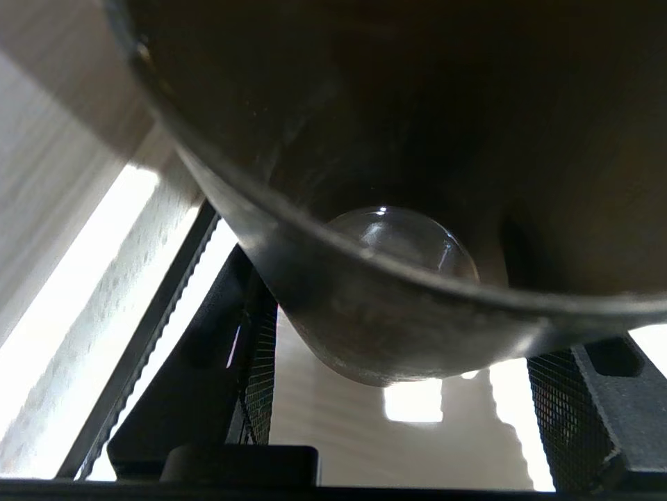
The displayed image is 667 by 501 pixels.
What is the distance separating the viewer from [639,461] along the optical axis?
0.227ft

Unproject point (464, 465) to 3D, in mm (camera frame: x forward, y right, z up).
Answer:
(141, 41, -68)

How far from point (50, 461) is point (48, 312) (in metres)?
0.06

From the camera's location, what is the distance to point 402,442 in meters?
0.14

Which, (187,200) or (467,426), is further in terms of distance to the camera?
(187,200)

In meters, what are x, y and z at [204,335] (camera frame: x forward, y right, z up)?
(0.093, -0.026, -0.017)

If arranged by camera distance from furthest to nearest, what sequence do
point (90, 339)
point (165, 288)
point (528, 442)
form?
point (90, 339)
point (165, 288)
point (528, 442)

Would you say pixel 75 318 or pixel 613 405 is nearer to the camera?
pixel 613 405

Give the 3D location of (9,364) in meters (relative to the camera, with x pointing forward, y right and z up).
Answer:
(0.176, -0.122, -0.043)

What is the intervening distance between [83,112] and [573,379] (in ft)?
0.62

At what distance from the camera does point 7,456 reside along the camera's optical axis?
172mm

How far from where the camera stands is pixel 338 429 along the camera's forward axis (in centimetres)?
14.6

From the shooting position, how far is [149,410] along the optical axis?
7.9 cm

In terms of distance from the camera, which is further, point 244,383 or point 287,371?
point 287,371

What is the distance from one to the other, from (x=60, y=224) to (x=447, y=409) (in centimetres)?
16.4

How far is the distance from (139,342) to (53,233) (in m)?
0.06

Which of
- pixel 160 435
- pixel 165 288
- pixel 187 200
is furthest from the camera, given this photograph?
pixel 187 200

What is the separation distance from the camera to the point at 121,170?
0.694 ft

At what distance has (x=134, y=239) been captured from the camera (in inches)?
8.42

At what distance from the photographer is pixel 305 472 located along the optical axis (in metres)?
0.07

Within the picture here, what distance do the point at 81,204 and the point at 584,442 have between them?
19.6cm

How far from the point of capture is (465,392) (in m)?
0.15
